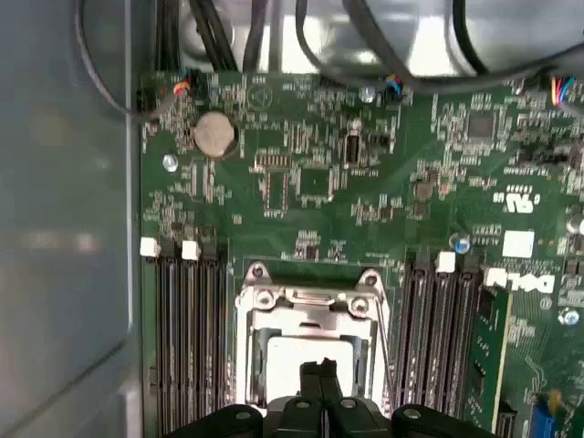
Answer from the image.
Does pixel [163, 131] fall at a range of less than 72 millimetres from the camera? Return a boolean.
false
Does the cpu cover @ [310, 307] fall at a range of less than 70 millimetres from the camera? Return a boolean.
false
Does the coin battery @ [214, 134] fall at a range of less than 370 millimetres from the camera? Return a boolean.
true
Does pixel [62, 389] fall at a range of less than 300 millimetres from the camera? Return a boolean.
true
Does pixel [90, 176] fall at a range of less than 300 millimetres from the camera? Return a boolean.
true
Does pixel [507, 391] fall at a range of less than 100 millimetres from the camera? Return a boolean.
false
